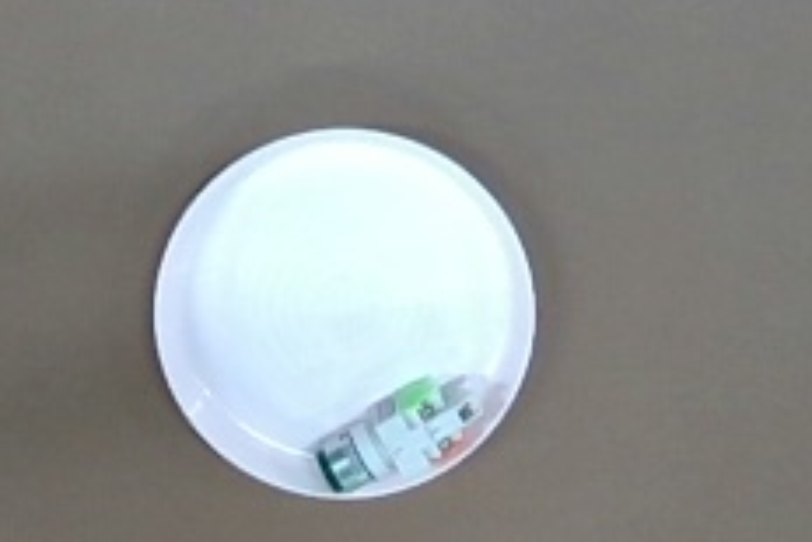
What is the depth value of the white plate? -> 66.7 centimeters
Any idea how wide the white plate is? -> 18.8 centimeters
